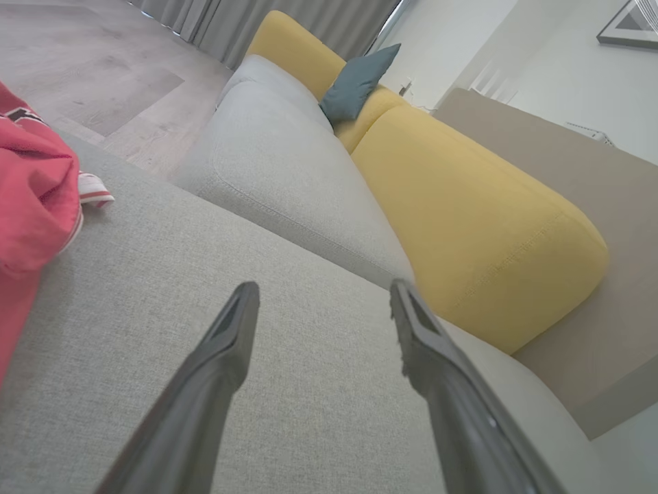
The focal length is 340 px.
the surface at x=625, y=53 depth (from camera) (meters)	1.35
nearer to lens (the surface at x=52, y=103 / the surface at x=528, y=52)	surface at x=52, y=103
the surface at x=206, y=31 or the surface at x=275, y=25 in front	surface at x=275, y=25
